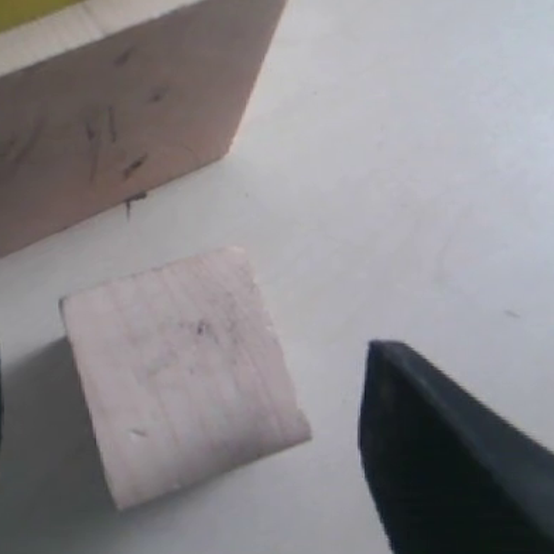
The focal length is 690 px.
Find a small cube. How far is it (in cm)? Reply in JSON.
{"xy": [187, 382], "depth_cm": 13.0}
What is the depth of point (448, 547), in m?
0.087
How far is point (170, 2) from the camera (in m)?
0.113
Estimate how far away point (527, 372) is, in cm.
17.8
